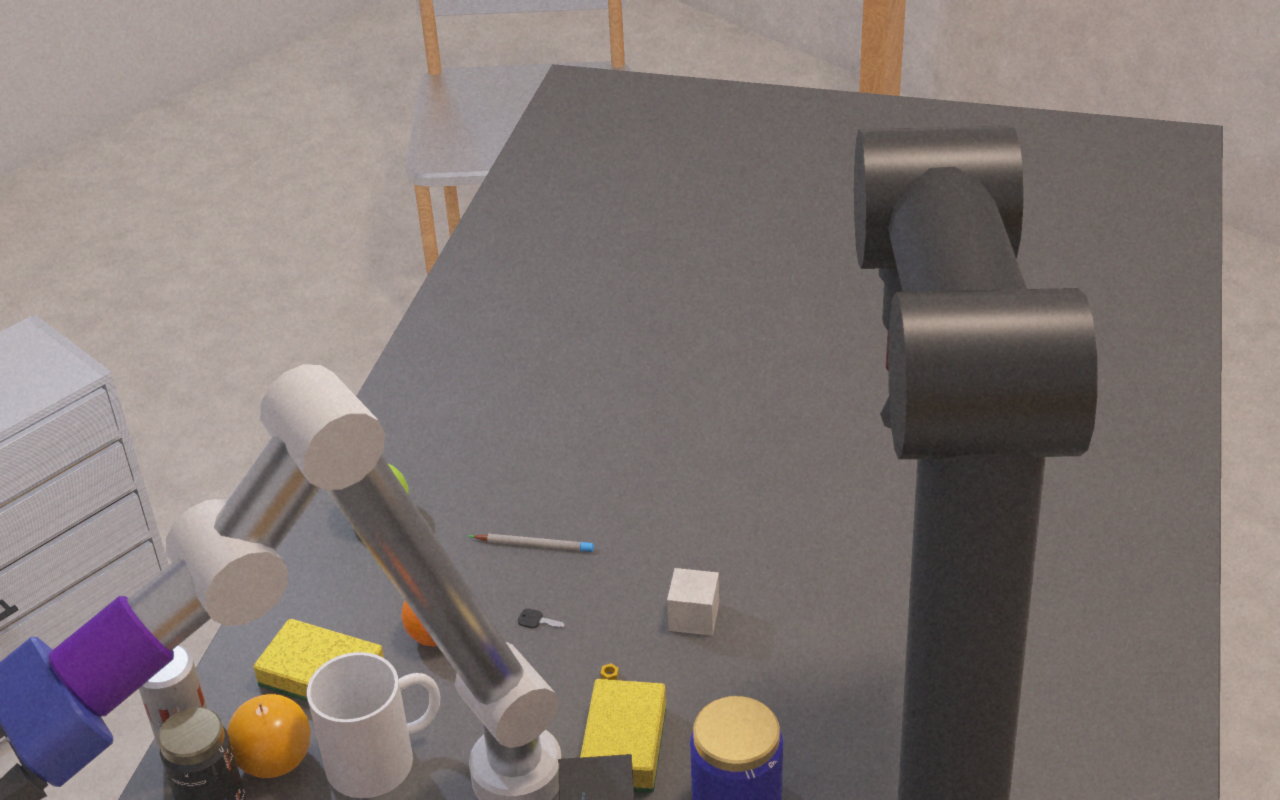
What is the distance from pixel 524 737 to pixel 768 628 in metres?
0.33

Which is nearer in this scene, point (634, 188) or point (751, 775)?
point (751, 775)

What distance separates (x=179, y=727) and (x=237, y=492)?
0.39 m

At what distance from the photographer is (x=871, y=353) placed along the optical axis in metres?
2.10

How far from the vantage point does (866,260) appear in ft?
4.40

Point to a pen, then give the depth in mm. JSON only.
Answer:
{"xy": [536, 542], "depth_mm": 1862}

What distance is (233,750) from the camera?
1.61 metres

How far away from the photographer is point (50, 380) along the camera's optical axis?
2.71m

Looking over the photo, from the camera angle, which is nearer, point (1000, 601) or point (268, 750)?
point (1000, 601)

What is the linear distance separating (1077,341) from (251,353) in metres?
2.81

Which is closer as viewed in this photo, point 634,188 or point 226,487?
point 634,188

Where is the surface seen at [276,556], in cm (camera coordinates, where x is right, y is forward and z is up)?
(-26.1, 125.7, -11.2)

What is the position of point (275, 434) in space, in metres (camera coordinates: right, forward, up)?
(-0.261, 1.257, -0.025)

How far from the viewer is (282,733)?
5.268ft

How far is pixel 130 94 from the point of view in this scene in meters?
4.43

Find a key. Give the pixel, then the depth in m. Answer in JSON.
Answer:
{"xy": [536, 619], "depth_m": 1.783}

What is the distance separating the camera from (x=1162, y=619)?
1.75 metres

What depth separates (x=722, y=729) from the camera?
1534 millimetres

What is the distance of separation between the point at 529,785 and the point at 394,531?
36.5cm
